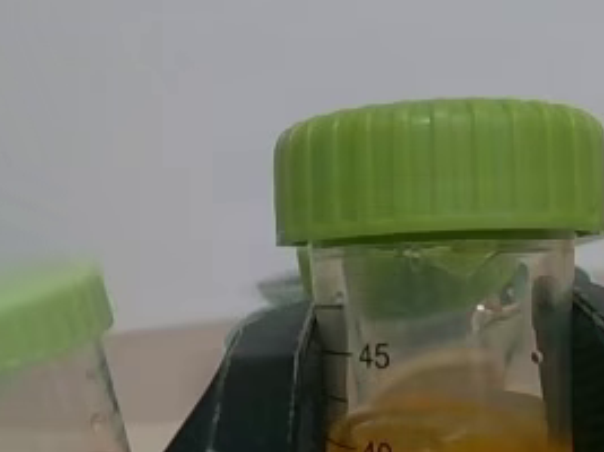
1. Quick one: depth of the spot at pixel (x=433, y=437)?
8.3 centimetres
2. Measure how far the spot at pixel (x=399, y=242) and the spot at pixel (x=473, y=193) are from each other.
0.9 centimetres
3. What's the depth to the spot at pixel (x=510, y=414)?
8.3 centimetres
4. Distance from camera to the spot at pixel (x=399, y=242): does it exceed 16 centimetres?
no
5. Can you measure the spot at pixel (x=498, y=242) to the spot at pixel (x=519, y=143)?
0.9 centimetres
